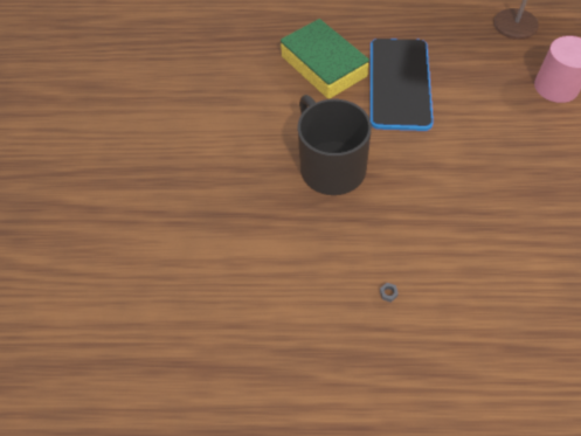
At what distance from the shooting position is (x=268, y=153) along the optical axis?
642mm

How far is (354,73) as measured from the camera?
0.674 metres

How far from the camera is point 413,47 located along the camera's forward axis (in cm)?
71.1

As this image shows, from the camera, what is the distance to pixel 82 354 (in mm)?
529

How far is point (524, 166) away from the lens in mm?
613

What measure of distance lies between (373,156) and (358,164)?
71mm

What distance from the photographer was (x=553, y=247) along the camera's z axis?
55.9 centimetres

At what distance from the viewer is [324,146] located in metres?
0.638

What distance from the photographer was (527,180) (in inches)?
23.74

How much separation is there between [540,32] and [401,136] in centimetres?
28.0

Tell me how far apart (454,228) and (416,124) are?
0.144 meters

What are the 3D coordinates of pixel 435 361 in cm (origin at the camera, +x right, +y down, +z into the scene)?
(13.8, 13.6, 50.6)

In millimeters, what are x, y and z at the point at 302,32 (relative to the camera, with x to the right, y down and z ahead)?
(16, -251, 705)

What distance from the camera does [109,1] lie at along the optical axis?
807 millimetres

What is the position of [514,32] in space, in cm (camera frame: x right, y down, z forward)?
(31.1, -25.8, 71.7)
